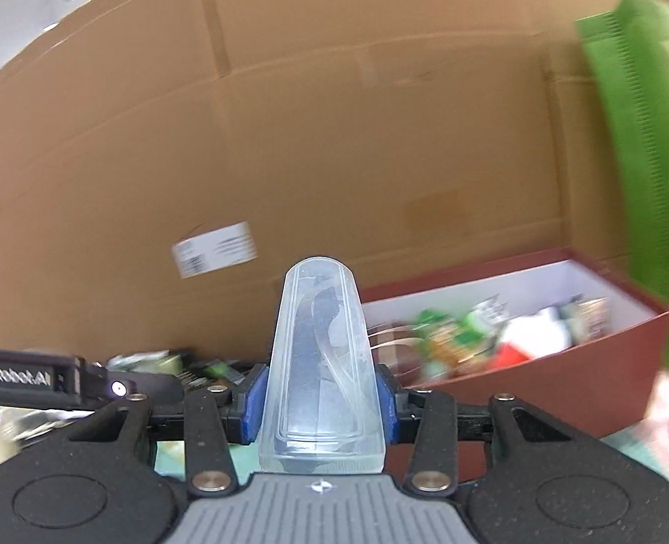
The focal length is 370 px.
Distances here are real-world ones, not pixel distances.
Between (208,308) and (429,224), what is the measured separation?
247mm

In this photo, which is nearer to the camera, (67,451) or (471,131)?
(67,451)

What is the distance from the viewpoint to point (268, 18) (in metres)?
0.287

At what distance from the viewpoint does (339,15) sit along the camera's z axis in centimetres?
28.7

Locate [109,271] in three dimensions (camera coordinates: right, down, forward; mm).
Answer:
(-264, -3, 382)

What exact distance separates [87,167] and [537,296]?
511 mm

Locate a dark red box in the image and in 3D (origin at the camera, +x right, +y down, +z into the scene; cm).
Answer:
[547,383], at (12.6, 6.4, 18.7)

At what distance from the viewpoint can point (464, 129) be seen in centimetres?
32.1

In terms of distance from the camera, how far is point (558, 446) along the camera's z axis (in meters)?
0.060

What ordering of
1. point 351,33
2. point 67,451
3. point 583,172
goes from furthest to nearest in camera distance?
point 583,172 → point 351,33 → point 67,451

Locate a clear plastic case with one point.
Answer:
[320, 358]

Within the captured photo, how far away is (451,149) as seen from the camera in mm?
328

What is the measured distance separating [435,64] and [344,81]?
88mm

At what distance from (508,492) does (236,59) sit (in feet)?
1.205

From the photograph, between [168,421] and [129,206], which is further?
[129,206]

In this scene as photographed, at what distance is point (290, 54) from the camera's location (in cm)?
30.1

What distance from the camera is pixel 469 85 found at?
12.07 inches

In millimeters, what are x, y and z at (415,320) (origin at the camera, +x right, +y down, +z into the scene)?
(81, 48, 363)

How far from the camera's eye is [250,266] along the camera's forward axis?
370 mm
